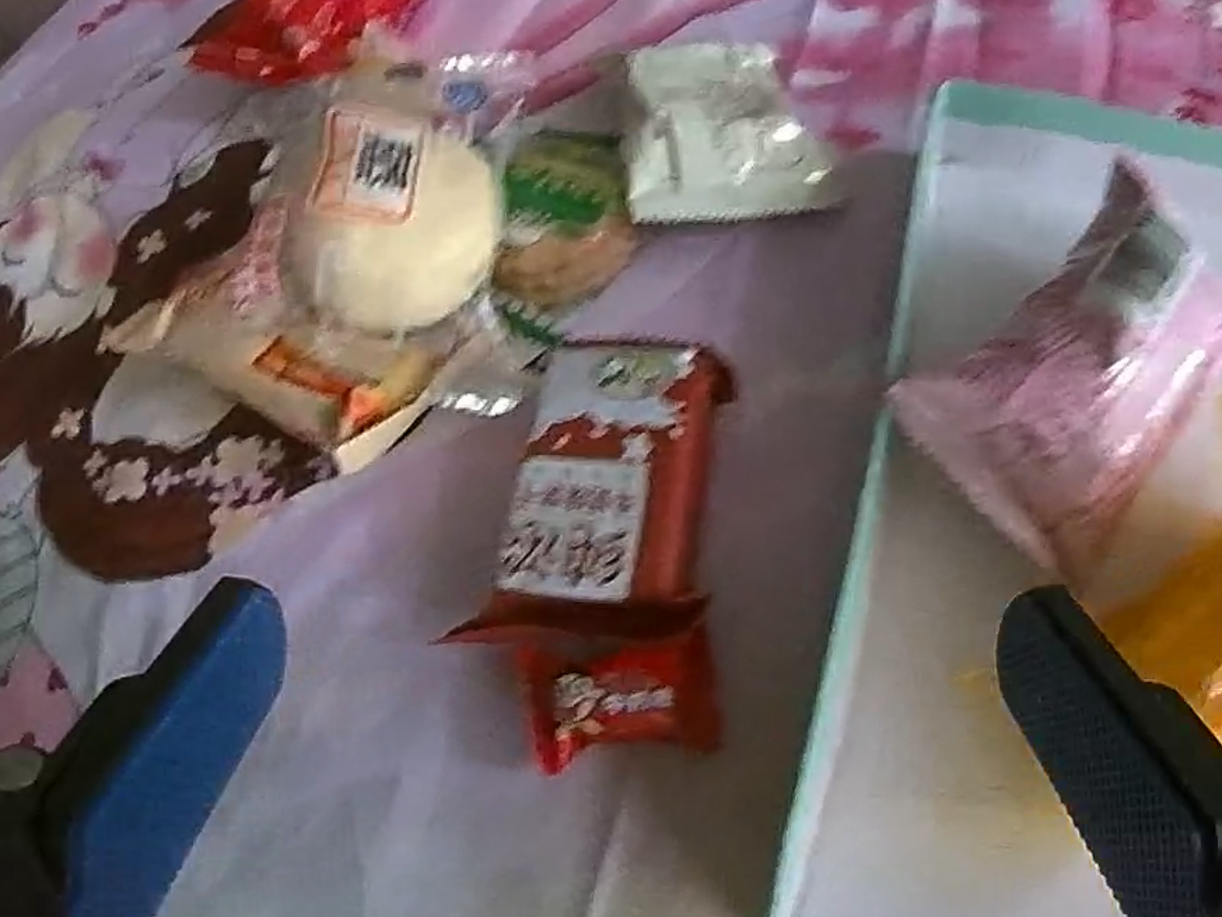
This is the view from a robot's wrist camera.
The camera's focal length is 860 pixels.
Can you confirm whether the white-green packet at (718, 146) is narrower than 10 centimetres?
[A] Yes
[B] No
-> [A]
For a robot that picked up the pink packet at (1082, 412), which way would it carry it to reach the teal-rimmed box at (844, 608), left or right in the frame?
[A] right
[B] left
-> [B]
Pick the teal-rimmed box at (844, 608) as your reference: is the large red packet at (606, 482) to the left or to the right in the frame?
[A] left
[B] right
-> [A]
